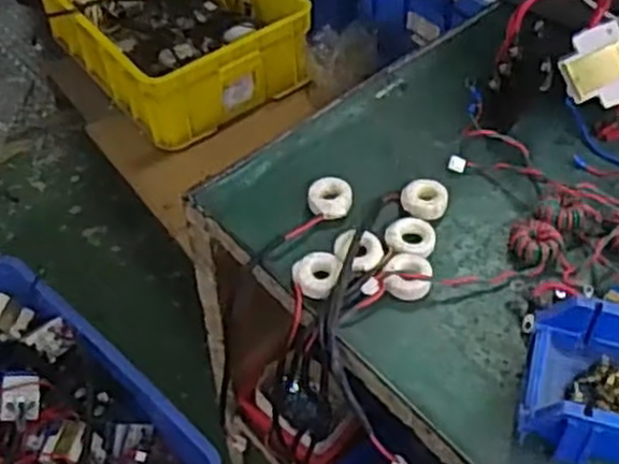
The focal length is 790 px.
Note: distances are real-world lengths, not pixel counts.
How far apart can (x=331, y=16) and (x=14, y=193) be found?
879 millimetres

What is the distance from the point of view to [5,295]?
1448 millimetres

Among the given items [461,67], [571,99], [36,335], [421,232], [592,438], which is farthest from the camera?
[36,335]

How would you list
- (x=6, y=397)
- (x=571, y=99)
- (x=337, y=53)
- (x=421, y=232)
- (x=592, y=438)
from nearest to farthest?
1. (x=592, y=438)
2. (x=421, y=232)
3. (x=571, y=99)
4. (x=6, y=397)
5. (x=337, y=53)

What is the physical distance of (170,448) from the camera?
135.3cm

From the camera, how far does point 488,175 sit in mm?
766

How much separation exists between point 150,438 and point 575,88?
925 mm

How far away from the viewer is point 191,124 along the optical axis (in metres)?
1.69

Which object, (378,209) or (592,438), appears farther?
(378,209)

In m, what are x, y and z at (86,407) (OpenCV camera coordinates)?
(-0.356, 0.279, 1.292)

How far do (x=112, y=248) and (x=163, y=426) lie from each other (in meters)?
0.49

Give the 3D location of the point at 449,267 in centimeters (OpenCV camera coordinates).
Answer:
(12.4, 3.1, 70.2)

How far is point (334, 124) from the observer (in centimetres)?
80.2

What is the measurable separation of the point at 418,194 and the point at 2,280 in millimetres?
984

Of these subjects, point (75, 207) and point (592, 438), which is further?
point (75, 207)

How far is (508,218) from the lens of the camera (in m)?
0.74

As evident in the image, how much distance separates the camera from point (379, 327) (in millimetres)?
665

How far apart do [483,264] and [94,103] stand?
1417 mm

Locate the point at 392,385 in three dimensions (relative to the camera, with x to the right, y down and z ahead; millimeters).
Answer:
(65, 119, 629)

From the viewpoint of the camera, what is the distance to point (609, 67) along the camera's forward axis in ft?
2.51

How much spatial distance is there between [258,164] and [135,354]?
0.93 meters

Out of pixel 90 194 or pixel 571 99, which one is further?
pixel 90 194

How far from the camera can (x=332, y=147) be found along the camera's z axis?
783mm
